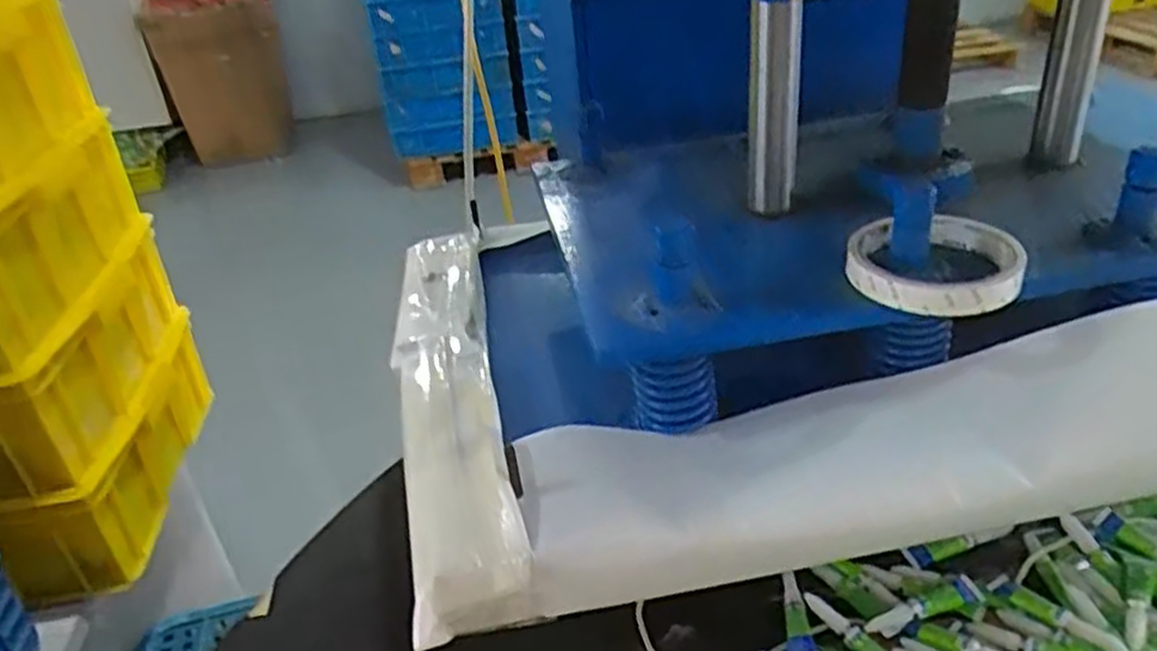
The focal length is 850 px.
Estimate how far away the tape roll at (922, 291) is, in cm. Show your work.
Endpoints: (845, 256), (1026, 270)
True size ≈ 10.0 cm
Size in pixels = √((1026 − 845)² + (270 − 256)²) = 182 px
Distance = focal length × true size ÷ size in pixels = 850 × 10.0 ÷ 182 = 46.7 cm
